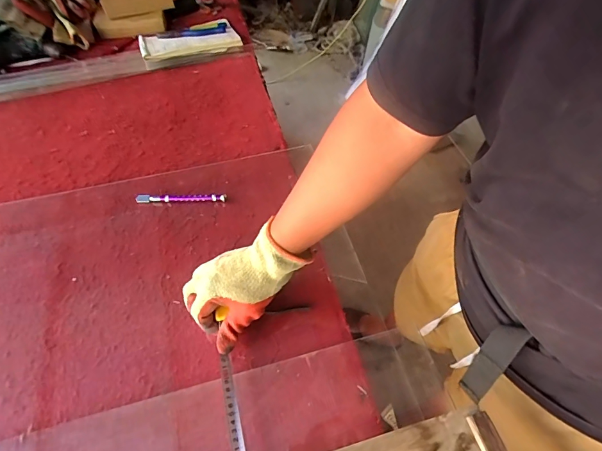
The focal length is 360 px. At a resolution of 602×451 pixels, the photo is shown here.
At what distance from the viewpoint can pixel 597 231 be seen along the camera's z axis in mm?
241

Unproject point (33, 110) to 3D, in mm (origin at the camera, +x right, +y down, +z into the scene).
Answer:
(-650, -280, 890)

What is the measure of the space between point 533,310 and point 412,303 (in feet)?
1.459

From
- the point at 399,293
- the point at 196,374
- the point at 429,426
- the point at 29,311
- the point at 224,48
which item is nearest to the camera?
the point at 429,426

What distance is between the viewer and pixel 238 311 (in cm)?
50.2

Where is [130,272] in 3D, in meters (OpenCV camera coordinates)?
(-0.292, 0.081, 0.626)

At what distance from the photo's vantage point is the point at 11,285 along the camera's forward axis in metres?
0.607

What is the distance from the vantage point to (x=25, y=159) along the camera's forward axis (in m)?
0.783

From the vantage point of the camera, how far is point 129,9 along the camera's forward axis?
117.5cm

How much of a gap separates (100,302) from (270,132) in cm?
48.6

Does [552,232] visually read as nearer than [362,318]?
Yes

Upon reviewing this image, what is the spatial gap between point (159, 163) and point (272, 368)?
0.501 m

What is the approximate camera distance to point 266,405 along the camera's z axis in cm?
49.8

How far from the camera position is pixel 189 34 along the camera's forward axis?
117.4 cm

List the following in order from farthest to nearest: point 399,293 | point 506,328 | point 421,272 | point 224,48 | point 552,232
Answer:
point 224,48 > point 399,293 > point 421,272 > point 506,328 > point 552,232

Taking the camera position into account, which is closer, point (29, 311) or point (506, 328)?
point (506, 328)

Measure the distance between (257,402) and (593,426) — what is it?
41.5cm

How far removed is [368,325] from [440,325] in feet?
2.336

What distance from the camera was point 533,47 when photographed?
0.223m

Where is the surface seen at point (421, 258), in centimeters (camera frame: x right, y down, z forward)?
(23.7, 6.5, 71.6)

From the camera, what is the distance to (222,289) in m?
0.498

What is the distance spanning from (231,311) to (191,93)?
2.203 ft

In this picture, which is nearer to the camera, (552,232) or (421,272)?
(552,232)
